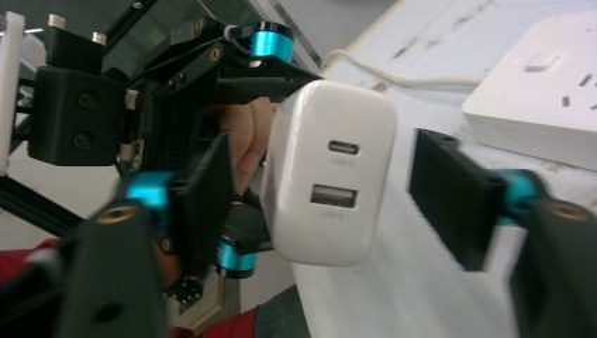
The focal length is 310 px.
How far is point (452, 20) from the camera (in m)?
0.342
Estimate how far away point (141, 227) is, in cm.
6.6
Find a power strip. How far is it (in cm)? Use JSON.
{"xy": [530, 109], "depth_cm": 16.0}
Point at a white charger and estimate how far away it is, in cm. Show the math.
Pixel: (334, 120)
Edges: (307, 263), (342, 84)
Span in the image = √((342 - 307)² + (263 - 84)²) = 182 px
Actual span ≈ 6.3 cm
Depth = focal length · actual span / span in the image = 310 · 6.3 / 182 = 10.7 cm
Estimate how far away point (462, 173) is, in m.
0.084
